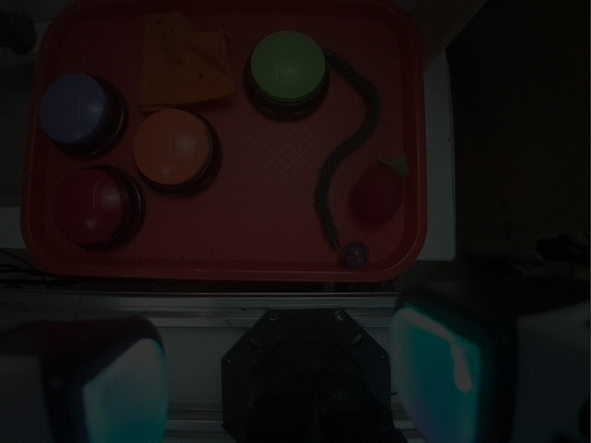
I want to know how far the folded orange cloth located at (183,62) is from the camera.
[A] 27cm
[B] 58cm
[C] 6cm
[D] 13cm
[A]
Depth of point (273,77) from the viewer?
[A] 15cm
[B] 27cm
[B]
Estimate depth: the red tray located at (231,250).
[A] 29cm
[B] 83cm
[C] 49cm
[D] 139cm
[A]
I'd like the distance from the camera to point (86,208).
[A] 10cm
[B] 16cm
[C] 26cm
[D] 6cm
[C]
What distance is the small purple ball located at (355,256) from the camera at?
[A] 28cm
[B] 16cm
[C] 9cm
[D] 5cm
[A]
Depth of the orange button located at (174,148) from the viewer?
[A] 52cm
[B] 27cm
[B]
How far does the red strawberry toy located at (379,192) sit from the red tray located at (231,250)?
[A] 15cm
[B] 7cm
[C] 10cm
[A]
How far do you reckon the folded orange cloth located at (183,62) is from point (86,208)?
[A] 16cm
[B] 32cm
[A]
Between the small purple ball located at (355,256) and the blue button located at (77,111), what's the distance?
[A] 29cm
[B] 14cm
[A]
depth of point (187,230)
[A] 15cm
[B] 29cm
[B]
